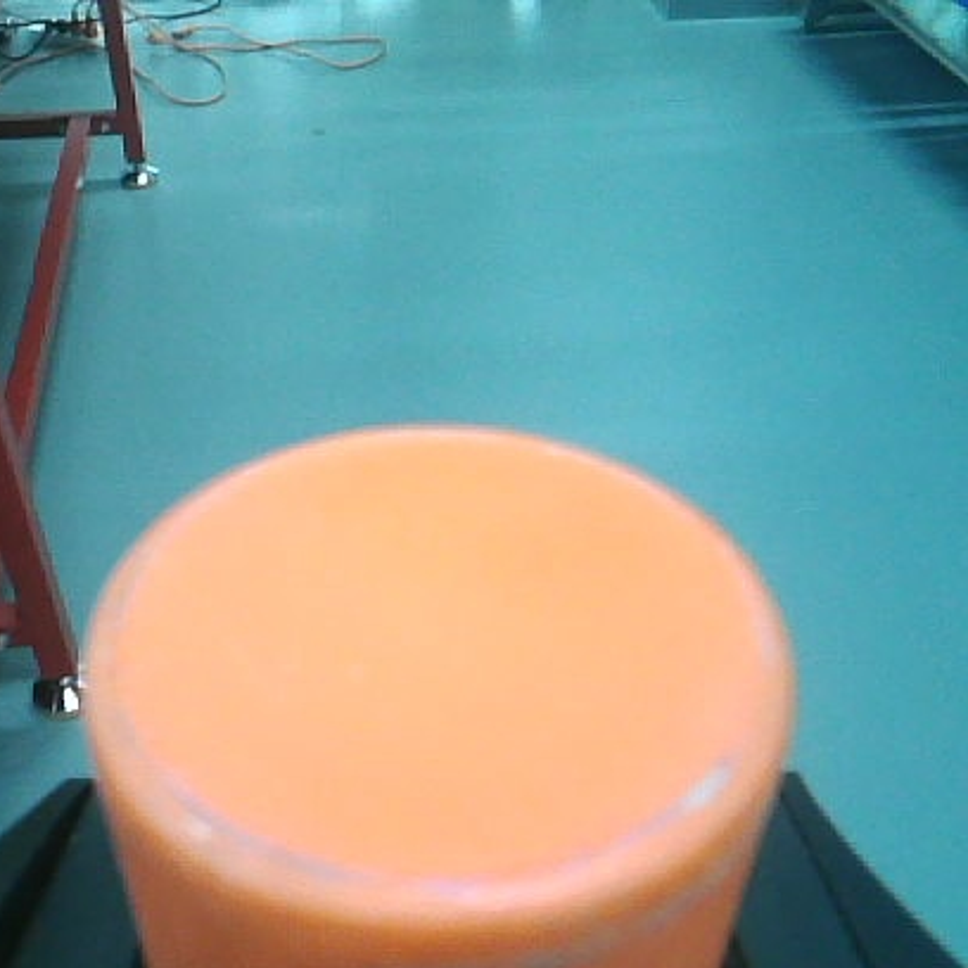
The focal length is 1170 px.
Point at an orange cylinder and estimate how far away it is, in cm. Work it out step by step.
Position in the image: (442, 693)
Edge pixels: (100, 782), (777, 782)
Span in pixels = 777 − 100 = 677 px
Physical span ≈ 4.4 cm
Distance = focal length × physical span ÷ span in pixels = 1170 × 4.4 ÷ 677 = 7.6 cm
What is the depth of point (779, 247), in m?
2.15
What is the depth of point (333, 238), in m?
2.17
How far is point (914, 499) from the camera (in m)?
1.69
